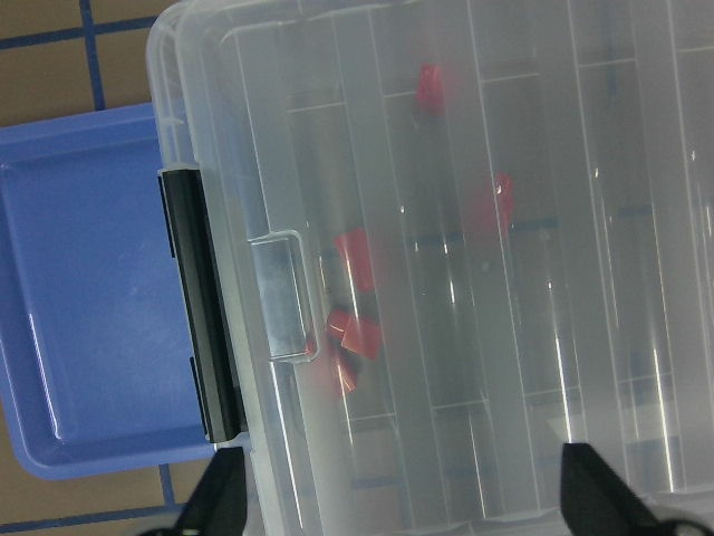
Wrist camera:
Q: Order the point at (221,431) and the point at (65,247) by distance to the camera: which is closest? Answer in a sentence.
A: Checking the point at (221,431) against the point at (65,247), the one with less depth is the point at (221,431).
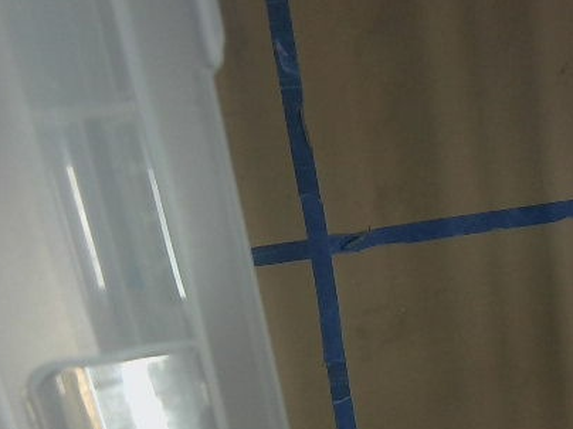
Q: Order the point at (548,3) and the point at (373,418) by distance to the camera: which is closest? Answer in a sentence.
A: Checking the point at (548,3) against the point at (373,418), the one with less depth is the point at (548,3).
